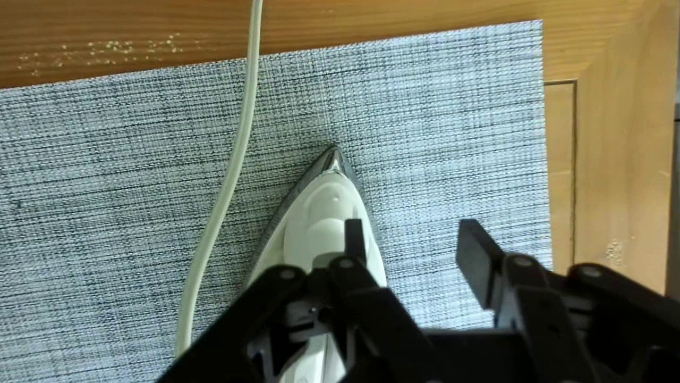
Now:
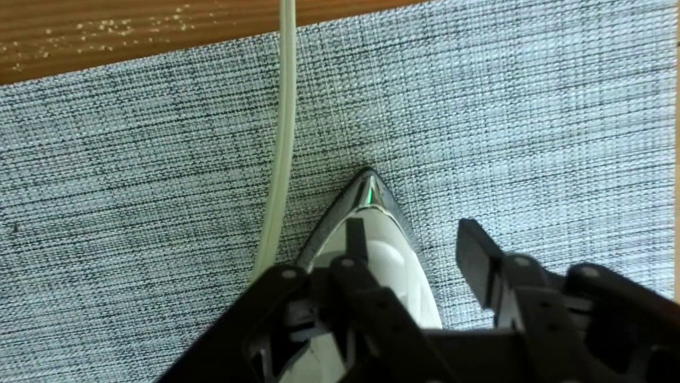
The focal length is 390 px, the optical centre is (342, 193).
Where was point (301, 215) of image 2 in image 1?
[261, 202]
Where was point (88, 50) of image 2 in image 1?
[96, 63]
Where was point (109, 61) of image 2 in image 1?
[112, 72]
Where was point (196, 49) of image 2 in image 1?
[183, 67]
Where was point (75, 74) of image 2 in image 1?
[83, 81]
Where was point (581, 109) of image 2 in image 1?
[477, 128]
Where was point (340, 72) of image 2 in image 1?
[295, 91]
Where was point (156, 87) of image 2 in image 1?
[149, 94]
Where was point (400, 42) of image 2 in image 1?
[342, 71]
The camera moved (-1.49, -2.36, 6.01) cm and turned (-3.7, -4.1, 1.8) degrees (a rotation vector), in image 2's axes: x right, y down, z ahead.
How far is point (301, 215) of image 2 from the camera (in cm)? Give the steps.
In image 1: (261, 202)
Lens distortion: small
Without the rotation = (261, 202) rotated by (3.7, 4.1, -1.8) degrees = (290, 179)
Disparity in y = 179 - 215 = -36 px
Pixels from centre = 179 - 193 = -14 px
Depth = (focal length * move down - pixels from centre * move ahead) / disparity = (390 * (-2.36) - (-14) * 6.01) / (-36) = (-920.4 - (-84.14)) / (-36) = -836.26 / (-36) = 23.2 cm
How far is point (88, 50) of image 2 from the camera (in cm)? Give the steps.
In image 1: (96, 63)
Lens distortion: small
Without the rotation = (96, 63) rotated by (3.7, 4.1, -1.8) degrees = (124, 48)
Disparity in x = 124 - 88 = 36 px
Pixels from centre = 124 - 342 = -218 px
Depth = (focal length * move right - pixels from centre * move ahead) / disparity = (390 * (-1.49) - (-218) * 6.01) / 36 = (-581.1 - (-1310.18)) / 36 = 729.08 / 36 = 20.3 cm
